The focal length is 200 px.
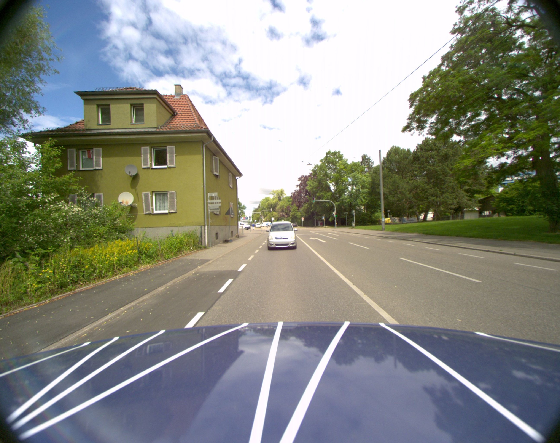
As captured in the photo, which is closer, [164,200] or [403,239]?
[164,200]

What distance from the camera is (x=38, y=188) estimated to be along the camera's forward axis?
5.27 meters

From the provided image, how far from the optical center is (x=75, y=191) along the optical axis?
5762 millimetres

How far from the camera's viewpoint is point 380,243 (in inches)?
535

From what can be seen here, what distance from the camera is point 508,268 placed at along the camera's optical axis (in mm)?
6335

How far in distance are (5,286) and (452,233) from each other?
22.1m

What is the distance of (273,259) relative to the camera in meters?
8.92

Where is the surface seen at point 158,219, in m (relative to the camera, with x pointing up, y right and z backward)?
(0.25, -7.33, -11.77)

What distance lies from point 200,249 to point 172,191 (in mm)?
3899

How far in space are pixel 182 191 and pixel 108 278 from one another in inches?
281

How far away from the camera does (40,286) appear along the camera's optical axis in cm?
415

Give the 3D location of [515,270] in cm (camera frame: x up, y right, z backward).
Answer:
(-146, 731, -614)

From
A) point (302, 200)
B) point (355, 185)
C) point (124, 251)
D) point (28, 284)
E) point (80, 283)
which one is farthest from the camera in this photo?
point (302, 200)

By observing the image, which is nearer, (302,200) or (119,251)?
(119,251)

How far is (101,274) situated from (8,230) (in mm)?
2187

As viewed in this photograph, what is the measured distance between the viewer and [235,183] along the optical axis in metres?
20.1

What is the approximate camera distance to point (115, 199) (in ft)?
38.7

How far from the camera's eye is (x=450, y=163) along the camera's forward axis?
34.0 m

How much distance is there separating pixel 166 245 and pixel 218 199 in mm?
6376

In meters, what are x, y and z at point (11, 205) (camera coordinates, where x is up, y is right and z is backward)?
(0.46, -6.71, -4.90)

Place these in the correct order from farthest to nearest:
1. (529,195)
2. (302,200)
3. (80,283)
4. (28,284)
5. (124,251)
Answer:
(302,200), (529,195), (124,251), (80,283), (28,284)

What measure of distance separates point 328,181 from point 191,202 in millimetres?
45186

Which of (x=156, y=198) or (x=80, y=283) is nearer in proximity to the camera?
(x=80, y=283)
